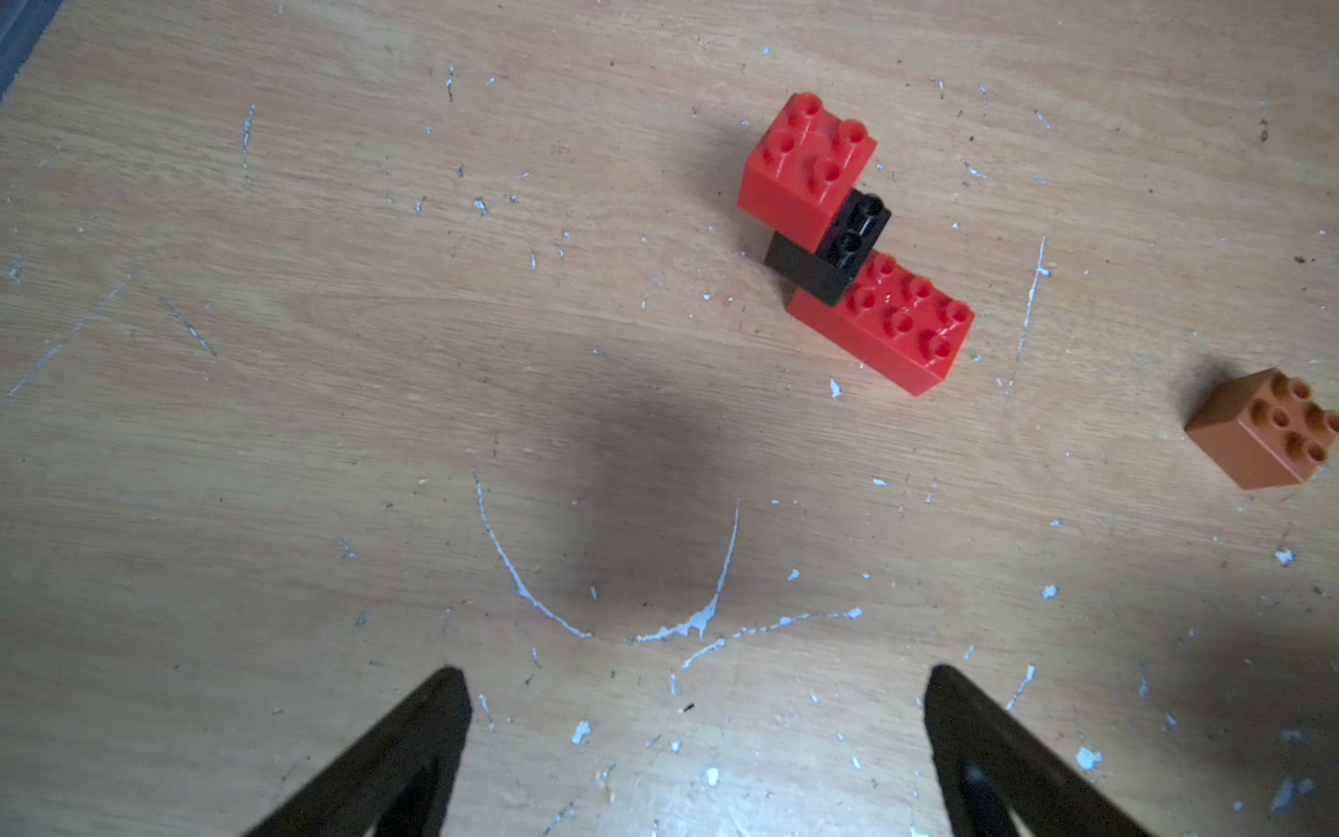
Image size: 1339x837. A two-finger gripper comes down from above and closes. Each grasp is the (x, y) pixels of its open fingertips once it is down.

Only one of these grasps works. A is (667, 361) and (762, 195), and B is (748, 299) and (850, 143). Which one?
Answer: B

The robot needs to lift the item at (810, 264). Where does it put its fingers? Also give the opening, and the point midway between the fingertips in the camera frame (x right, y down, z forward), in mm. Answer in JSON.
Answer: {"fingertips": [[845, 359], [895, 253]], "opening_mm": 50, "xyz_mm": [73, -44, 185]}

